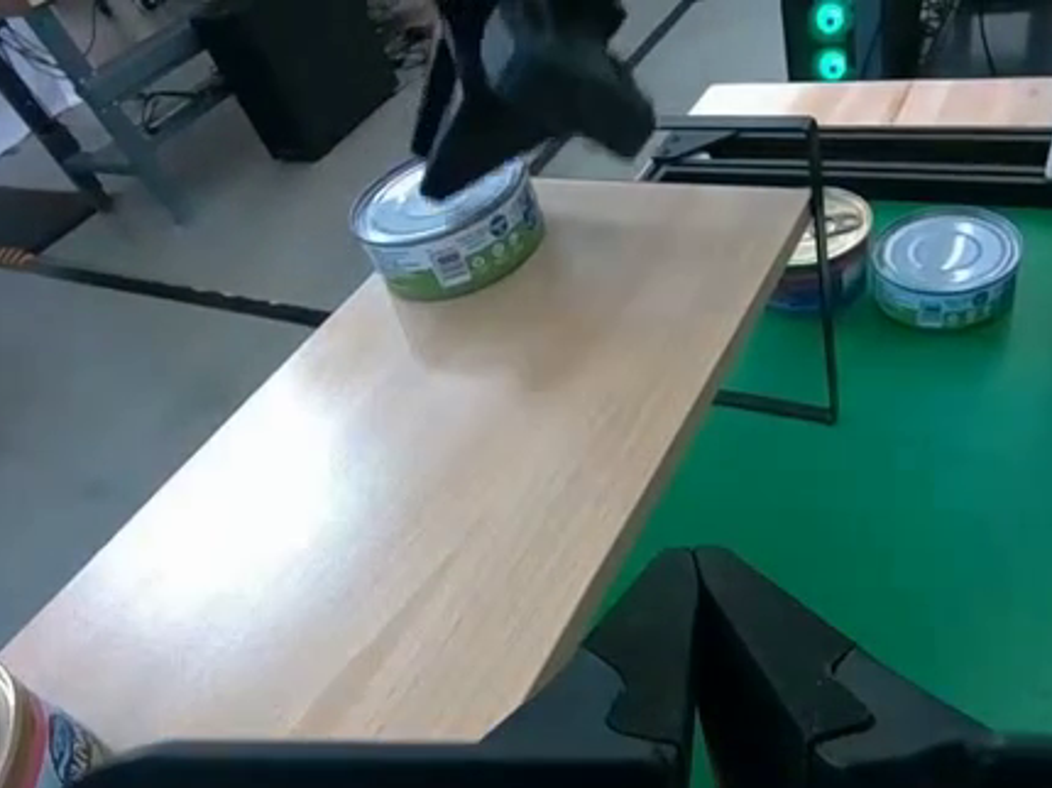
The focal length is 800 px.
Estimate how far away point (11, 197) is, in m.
3.62
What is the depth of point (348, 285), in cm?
243.4
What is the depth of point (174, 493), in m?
0.31
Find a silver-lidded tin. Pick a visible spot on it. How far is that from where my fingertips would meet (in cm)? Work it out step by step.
Where the fingertips would meet: at (700, 585), depth ≈ 11.0 cm
Silver-lidded tin: at (950, 253), depth ≈ 46.9 cm
Forward = object depth - fingertip depth = 46.9 - 11.0 = 35.9 cm
Right of the fingertips ≈ 18.2 cm
Down from the fingertips ≈ -13.4 cm
Straight-line distance = √(forward² + right² + down²) = √(35.9² + 18.2² + (-13.4)²) = 42.4 cm
